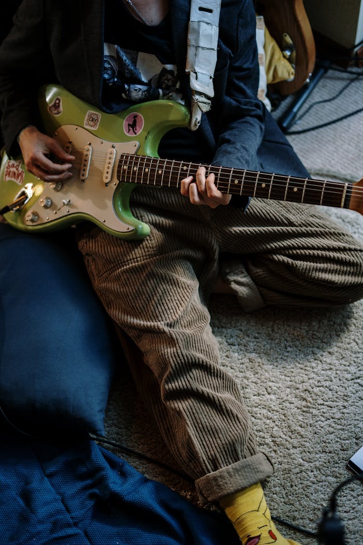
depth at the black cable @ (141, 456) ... 164 centimeters.
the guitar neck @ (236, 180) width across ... 5 centimeters.
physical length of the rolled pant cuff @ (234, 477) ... 16 centimeters.
